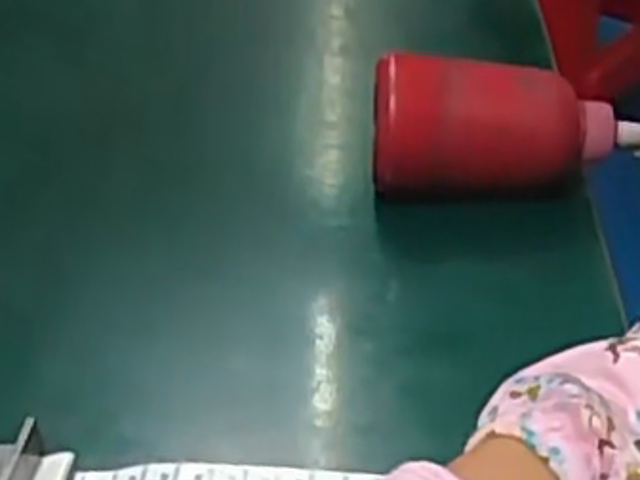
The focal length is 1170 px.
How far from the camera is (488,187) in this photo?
0.564m

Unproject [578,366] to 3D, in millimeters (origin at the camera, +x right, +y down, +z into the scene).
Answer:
(68, 33, 300)

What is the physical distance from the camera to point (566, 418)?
0.270m

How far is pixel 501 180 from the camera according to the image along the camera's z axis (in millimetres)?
564

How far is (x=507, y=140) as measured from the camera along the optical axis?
557 millimetres

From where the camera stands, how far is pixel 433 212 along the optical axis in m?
0.561

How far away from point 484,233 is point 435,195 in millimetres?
35

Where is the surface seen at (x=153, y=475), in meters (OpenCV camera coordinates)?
(-0.058, 0.084, 0.422)

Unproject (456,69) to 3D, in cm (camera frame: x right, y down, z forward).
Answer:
(6.4, -7.8, 54.1)

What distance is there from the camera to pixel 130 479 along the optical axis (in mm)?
424

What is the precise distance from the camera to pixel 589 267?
517 mm

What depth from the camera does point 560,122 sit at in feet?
1.808

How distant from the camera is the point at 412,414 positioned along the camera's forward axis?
1.499 feet
